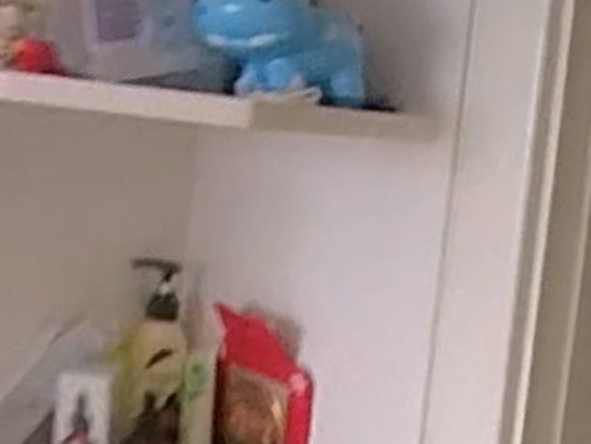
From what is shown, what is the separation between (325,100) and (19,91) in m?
0.21

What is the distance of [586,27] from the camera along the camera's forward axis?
2.500ft

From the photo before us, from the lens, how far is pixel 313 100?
73.0 centimetres

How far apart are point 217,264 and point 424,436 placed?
0.28 m

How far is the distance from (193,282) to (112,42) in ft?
1.08

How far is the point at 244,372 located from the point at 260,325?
5.1cm

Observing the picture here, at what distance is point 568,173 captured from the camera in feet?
2.52

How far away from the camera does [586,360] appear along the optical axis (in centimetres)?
85.3

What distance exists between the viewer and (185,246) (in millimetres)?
1015

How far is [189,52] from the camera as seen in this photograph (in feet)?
2.46

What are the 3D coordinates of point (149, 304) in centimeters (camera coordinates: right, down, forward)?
(-14.3, 8.0, 101.6)

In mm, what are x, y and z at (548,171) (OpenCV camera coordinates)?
(190, -38, 775)

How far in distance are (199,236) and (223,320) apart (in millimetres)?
100

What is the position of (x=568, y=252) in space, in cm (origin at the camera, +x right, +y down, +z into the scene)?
(20.5, 2.2, 77.7)

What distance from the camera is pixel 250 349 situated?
96.2 cm

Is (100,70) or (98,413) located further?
(98,413)

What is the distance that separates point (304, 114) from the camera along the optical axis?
2.384ft

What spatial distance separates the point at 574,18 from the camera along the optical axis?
761 millimetres

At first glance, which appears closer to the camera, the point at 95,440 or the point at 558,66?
the point at 558,66

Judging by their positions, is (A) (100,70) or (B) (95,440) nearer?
(A) (100,70)

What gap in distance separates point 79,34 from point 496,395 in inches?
16.23
